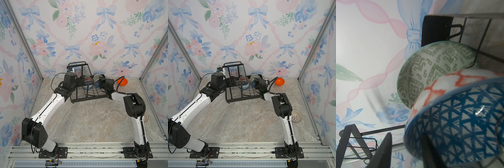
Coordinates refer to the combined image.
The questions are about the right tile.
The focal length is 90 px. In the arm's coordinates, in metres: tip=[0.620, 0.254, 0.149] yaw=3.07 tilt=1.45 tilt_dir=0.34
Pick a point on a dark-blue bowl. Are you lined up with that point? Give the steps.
Dark-blue bowl: pixel (468, 123)
Spot straight below the gripper: (499, 122)
Gap right in the image ≈ -0.010 m
Gap up in the image ≈ -0.027 m
Image right, in the arm's axes = (cos(yaw), sin(yaw)) = (cos(3.07), sin(3.07)) = (-0.997, 0.072)
Image up, in the arm's axes = (-sin(yaw), cos(yaw)) = (-0.072, -0.997)
Move = gap right × image right + gap up × image up = -0.010 × (-0.997, 0.072) + (-0.027) × (-0.072, -0.997) = (0.012, 0.026) m
Goal = tip + move = (0.620, 0.254) + (0.012, 0.026) = (0.632, 0.280) m
Length of the move = √(0.012² + 0.026²) = 0.029 m
Lined up (within 0.02 m)? 0.029 ≥ 0.02, so no
